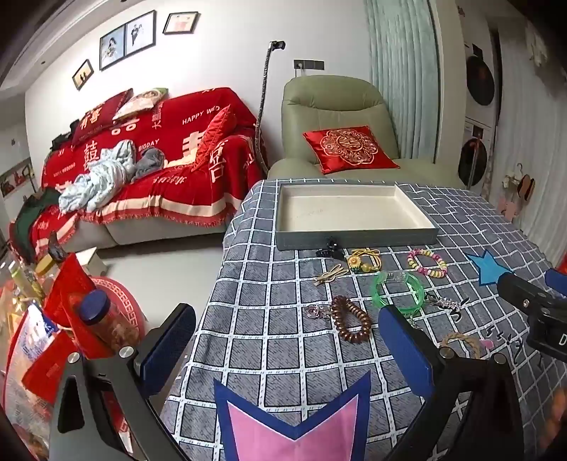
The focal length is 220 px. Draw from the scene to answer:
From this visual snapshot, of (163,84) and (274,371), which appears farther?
(163,84)

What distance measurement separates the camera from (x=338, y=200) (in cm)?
48.7

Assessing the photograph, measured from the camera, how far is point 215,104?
51.27 inches

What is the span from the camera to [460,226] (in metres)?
0.385

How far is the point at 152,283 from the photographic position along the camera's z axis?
3.492 feet

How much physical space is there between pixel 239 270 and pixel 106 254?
1642mm

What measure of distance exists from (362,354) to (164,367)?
0.640ft

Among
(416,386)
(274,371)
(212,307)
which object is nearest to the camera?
(416,386)

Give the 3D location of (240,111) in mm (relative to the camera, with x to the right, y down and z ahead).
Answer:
(-341, -971, 1384)

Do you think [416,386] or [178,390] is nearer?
[416,386]

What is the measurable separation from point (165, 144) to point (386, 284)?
5.508 ft

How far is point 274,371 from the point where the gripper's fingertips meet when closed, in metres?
0.115

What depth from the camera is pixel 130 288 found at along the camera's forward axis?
1029mm

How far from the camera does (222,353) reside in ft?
0.686

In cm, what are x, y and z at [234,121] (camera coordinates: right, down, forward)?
(-30.1, -70.1, 111.0)

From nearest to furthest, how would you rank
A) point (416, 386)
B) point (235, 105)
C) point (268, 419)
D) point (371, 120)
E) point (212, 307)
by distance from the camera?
point (416, 386), point (268, 419), point (212, 307), point (371, 120), point (235, 105)

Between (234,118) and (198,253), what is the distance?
2.711 ft

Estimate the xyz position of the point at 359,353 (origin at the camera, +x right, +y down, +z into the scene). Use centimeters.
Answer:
(7.8, 11.7, 20.1)

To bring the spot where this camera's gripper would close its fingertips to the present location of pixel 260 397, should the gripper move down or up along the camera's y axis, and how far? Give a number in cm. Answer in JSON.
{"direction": "down", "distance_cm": 11.2}

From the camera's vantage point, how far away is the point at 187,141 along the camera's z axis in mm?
1349

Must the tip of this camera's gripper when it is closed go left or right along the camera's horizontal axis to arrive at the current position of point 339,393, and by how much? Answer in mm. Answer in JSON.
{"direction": "right", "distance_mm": 50}

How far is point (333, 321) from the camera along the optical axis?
237 millimetres

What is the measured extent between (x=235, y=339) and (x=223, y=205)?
0.857m

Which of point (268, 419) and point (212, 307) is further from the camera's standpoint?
point (212, 307)

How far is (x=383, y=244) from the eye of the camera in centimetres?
34.2

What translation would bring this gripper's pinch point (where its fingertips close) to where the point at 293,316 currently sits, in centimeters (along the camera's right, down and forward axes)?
(0.9, 5.3, 12.0)

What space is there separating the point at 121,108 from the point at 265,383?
204.5 centimetres
